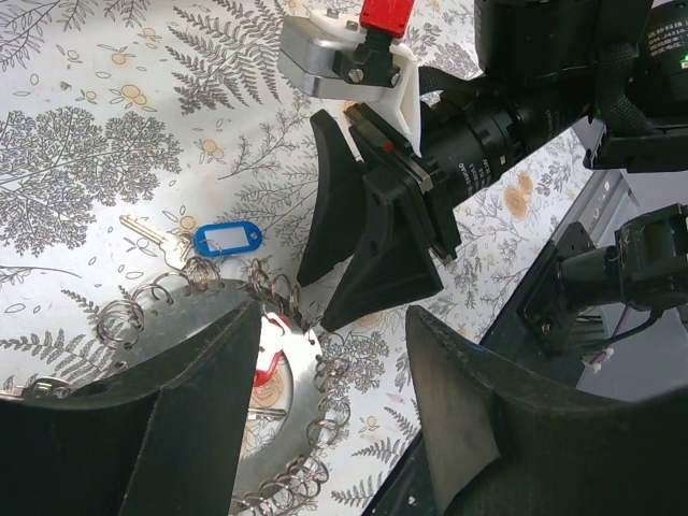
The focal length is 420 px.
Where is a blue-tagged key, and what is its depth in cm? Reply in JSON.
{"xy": [238, 237], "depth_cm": 29.2}
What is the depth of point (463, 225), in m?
0.429
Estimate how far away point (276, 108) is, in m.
0.339
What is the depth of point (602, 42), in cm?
19.3
